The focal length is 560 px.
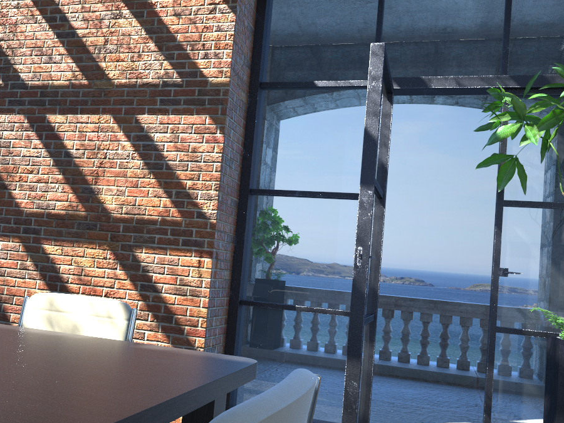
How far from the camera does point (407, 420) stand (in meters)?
4.50

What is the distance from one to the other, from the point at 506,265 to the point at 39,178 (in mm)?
3392

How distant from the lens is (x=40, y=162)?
13.7ft

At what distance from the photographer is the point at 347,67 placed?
4142mm

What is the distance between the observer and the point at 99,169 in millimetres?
4029

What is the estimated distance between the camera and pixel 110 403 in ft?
3.48

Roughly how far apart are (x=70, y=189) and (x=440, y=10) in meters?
2.96

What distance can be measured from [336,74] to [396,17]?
0.58 meters

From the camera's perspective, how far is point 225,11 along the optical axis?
3.93 metres

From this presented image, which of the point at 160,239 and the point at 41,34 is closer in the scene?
the point at 160,239

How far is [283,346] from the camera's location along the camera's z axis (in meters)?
3.99

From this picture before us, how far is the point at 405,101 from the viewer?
306 inches

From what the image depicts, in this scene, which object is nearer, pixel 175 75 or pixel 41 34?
pixel 175 75

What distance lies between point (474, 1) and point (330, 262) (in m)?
2.08

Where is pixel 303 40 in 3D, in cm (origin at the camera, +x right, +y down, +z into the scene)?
(16, -129, 426)

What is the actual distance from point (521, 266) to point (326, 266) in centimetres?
128

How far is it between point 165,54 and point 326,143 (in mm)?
1325

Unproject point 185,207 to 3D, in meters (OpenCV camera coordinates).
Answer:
(-0.66, -0.03, 3.81)

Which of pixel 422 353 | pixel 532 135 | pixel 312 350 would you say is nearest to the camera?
pixel 532 135

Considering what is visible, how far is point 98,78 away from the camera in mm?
4132

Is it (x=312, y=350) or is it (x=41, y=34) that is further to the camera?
(x=41, y=34)

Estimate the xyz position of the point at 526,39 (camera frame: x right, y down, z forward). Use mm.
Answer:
(1648, -1158, 3844)

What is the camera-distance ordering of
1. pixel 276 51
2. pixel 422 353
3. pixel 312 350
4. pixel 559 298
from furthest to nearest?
pixel 422 353 > pixel 276 51 > pixel 312 350 > pixel 559 298
